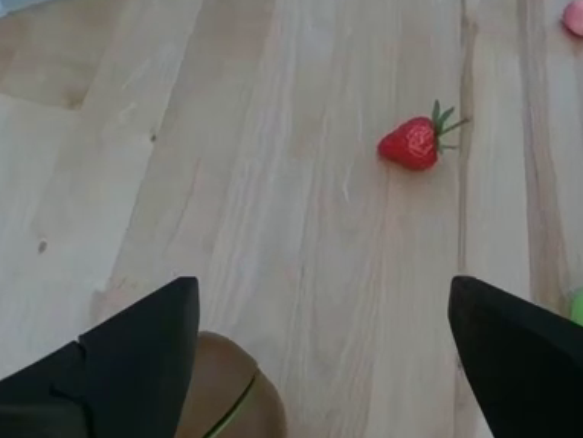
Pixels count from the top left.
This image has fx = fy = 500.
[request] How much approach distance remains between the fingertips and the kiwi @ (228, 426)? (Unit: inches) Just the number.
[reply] 2.2
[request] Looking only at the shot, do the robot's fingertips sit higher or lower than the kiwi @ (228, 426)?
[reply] higher
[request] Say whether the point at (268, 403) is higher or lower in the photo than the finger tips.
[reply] lower
